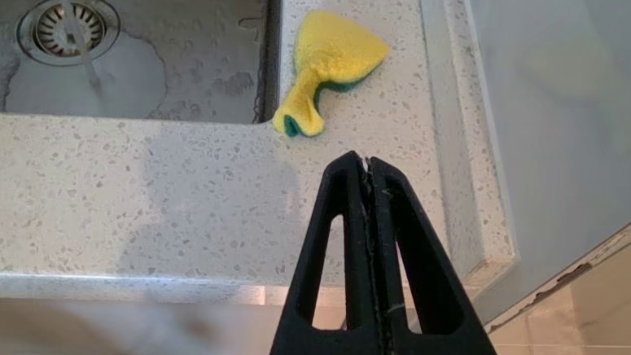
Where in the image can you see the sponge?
(325, 67)
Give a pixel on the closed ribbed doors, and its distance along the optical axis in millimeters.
No closed ribbed doors visible.
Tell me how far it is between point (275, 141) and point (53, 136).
Approximately 136 millimeters.
